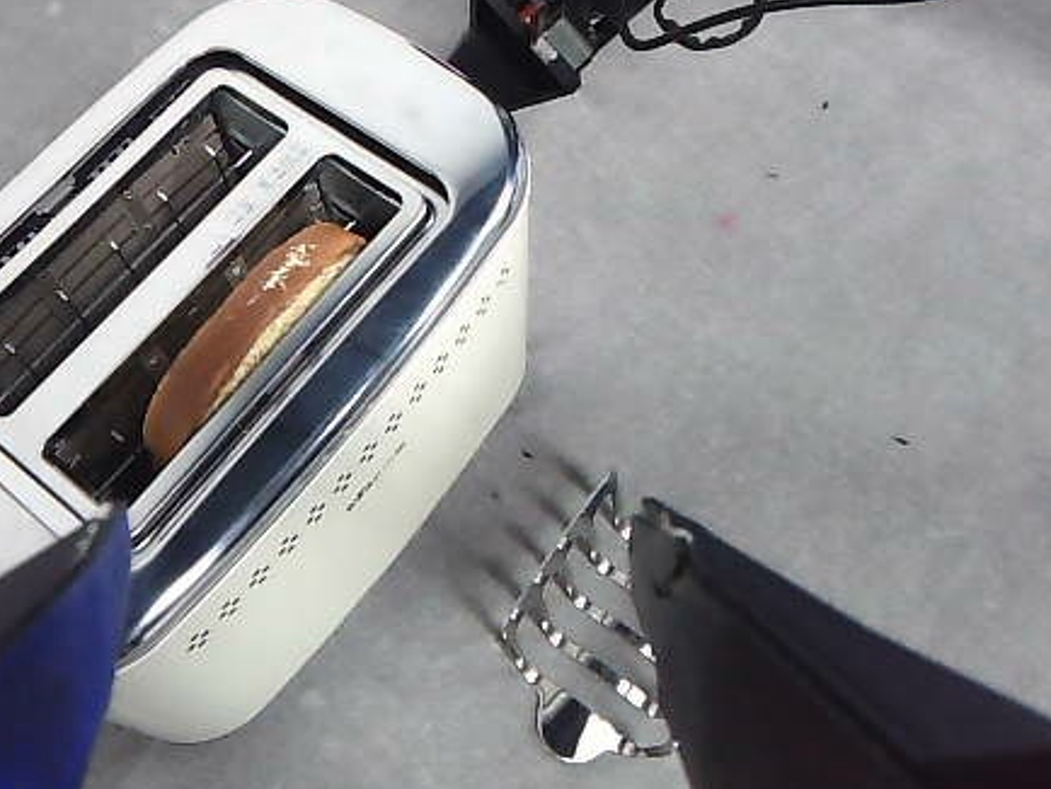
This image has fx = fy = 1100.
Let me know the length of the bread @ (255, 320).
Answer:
The physical length of the bread @ (255, 320) comes to roughly 9.8 cm.
